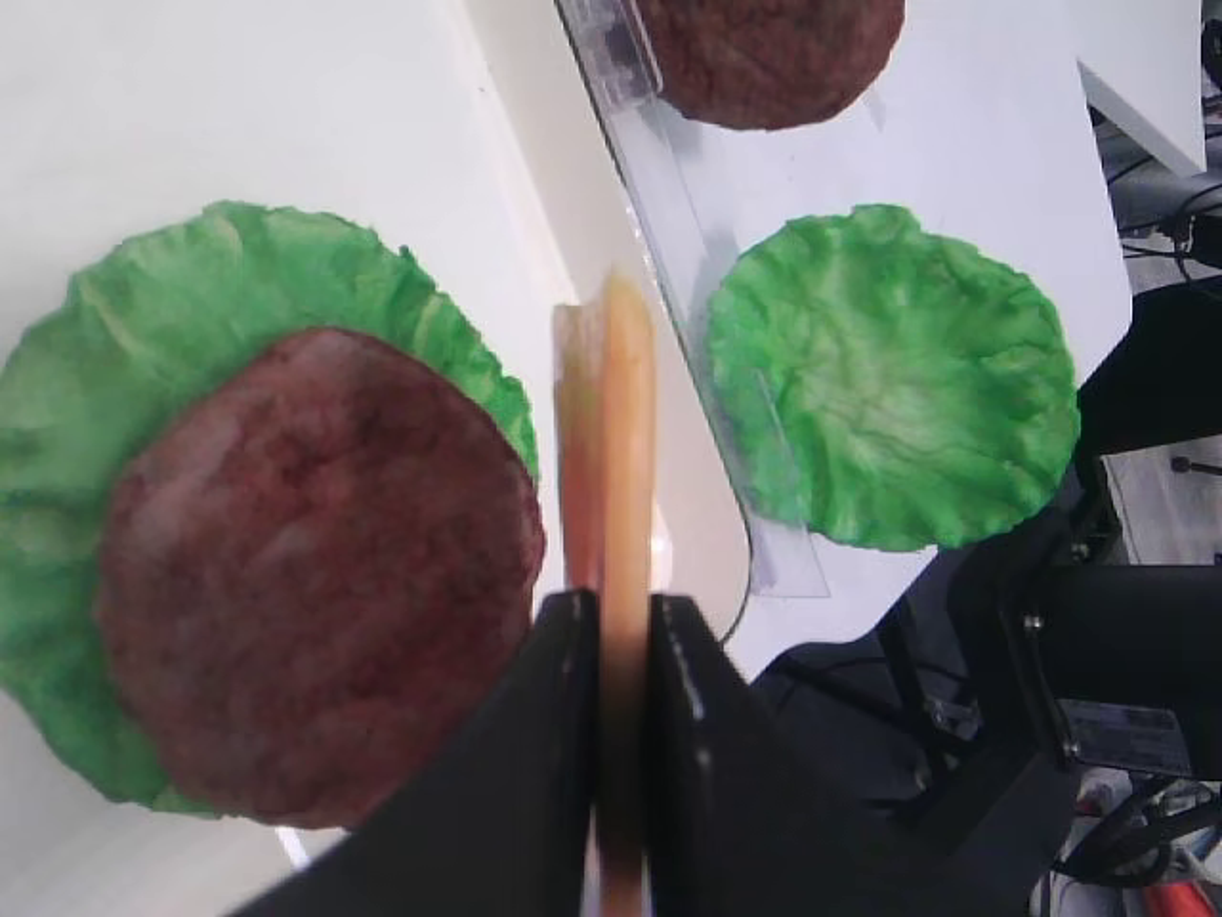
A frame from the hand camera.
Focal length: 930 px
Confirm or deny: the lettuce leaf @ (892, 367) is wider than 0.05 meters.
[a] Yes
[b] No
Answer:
[a] Yes
